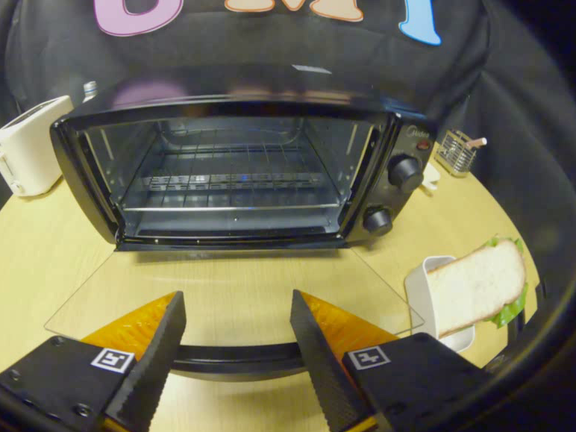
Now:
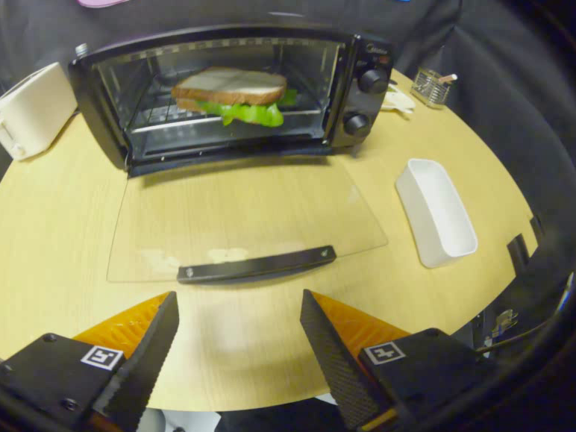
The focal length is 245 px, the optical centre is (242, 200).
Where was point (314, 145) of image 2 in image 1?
[326, 239]
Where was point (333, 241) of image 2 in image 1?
hidden
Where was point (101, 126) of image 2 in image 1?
[89, 198]
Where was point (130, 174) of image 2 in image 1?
[120, 249]
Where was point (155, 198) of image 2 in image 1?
[144, 278]
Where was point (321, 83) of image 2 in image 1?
[345, 169]
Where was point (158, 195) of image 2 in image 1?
[148, 275]
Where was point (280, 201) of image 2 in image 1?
[278, 303]
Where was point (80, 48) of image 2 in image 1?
[89, 86]
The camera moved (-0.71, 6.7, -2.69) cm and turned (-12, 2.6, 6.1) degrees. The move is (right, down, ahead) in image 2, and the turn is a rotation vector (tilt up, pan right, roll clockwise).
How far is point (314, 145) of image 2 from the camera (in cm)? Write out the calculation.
Match in image 1: (326, 239)
Lens distortion: too large to triangulate
Estimated depth ≈ 30.5 cm
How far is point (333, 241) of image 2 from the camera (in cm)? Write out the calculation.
Match in image 1: hidden, so can't triangulate
Estimated depth ≈ 24.6 cm
